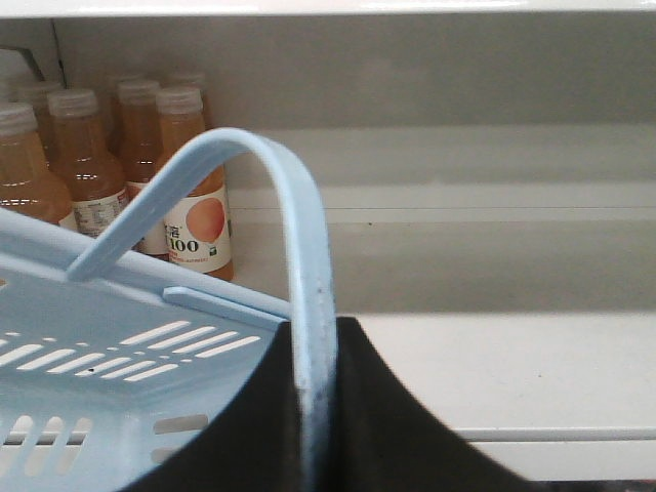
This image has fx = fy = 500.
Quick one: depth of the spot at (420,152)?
approximately 63.8 cm
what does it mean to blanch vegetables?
Boil briefly, then chill in ice water
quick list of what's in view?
A light blue plastic basket with a handle, several bottles of amber-orange liquid, white shelves, and a dark shape at the bottom.
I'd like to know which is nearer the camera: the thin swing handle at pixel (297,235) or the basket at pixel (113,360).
the thin swing handle
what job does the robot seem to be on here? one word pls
Shopping
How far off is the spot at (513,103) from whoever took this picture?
approximately 60.8 cm
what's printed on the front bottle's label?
It has a round orange-red fruit picture and the number 100 on a pale background.
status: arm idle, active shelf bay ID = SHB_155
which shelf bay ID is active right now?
The active shelf bay ID is SHB_155.
